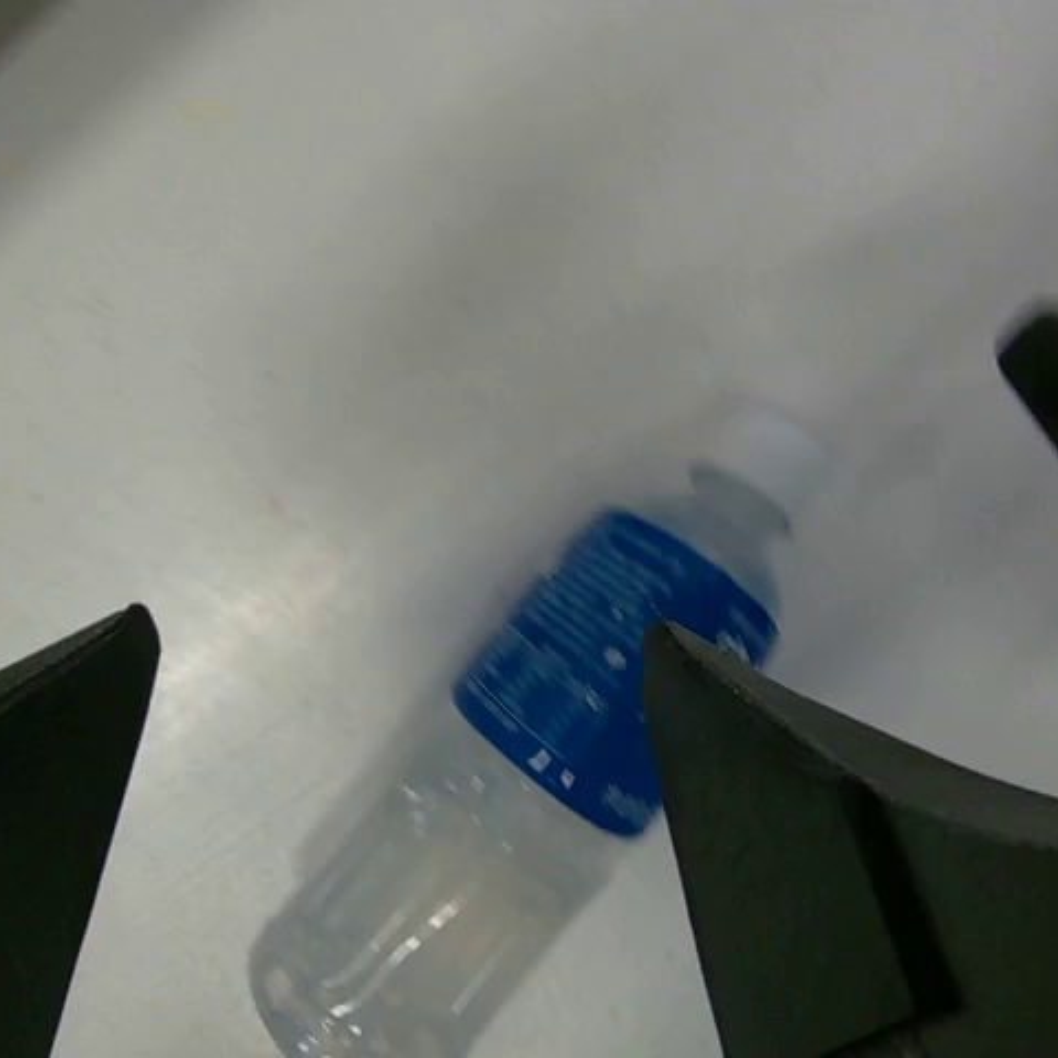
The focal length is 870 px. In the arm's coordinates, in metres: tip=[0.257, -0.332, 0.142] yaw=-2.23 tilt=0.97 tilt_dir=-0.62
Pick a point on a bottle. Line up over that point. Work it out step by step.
Bottle: pixel (512, 810)
Going straight down, the gripper lands at: (434, 627)
Offset right in the image ≈ 0.026 m
Offset up in the image ≈ -0.058 m
Image right, in the arm's axes = (cos(yaw), sin(yaw)) = (cos(-2.23), sin(-2.23)) = (-0.612, -0.790)
Image up, in the arm's axes = (-sin(yaw), cos(yaw)) = (0.790, -0.612)
Move = offset right * image right + offset up * image up = 0.026 * (-0.612, -0.790) + (-0.058) * (0.790, -0.612) = (-0.062, 0.015) m
Target = tip + move = (0.257, -0.332) + (-0.062, 0.015) = (0.195, -0.317) m
Distance to move = sqrt((-0.062)^2 + 0.015^2) = 0.064 m
Lined up to begin with (within 0.02 m)? 0.064 >= 0.02, so no
